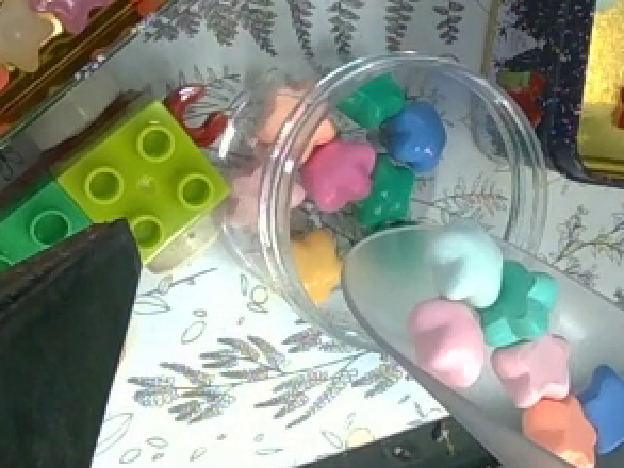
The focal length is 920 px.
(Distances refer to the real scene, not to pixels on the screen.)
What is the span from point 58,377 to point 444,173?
0.697 feet

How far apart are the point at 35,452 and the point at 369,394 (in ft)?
0.711

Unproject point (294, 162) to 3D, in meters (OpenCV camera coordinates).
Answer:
(-0.005, -0.021, 0.268)

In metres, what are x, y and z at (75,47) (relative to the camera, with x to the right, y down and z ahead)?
(-0.066, -0.053, 0.260)

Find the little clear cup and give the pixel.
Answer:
(493, 124)

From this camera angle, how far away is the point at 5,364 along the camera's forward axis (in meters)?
0.108

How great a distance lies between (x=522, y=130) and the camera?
29.5cm

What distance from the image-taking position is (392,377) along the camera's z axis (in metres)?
0.327

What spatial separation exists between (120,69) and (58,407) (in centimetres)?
16.7

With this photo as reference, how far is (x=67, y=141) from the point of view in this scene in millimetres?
248

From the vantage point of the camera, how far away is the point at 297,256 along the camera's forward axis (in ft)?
0.925

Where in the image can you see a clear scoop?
[559,432]

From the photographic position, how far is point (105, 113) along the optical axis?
24.8 cm

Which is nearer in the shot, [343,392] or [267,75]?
[267,75]

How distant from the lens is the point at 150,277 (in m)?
0.288

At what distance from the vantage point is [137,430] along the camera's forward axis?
0.297 m

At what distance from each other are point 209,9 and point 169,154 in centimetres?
6.6

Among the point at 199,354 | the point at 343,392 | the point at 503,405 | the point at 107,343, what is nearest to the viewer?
the point at 107,343

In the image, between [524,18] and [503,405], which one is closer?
[503,405]
